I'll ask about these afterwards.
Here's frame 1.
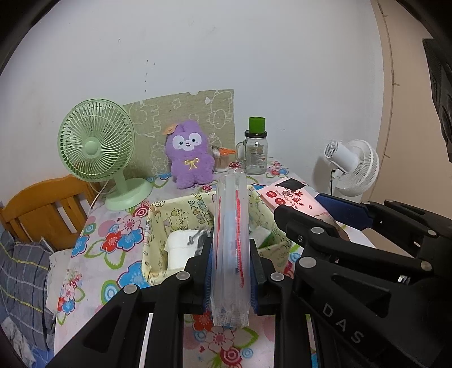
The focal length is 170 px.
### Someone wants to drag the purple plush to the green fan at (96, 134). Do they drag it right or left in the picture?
Left.

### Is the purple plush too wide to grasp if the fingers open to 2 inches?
Yes.

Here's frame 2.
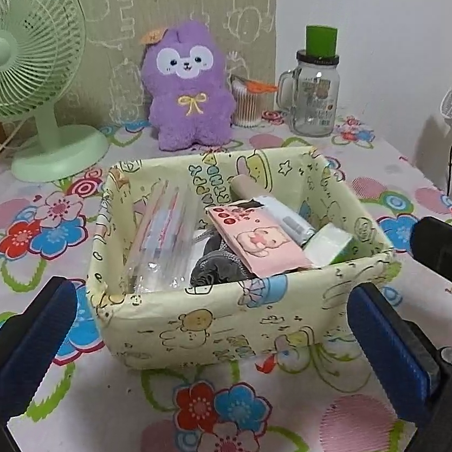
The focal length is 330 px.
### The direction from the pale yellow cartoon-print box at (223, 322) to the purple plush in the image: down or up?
Up.

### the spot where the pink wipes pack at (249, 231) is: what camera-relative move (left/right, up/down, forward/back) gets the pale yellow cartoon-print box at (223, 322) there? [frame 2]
Right 0.8 inches, up 2.0 inches, forward 1.6 inches.

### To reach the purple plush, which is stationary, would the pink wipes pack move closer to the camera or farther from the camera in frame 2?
Farther.

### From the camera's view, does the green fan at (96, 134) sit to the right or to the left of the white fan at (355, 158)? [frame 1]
Left.

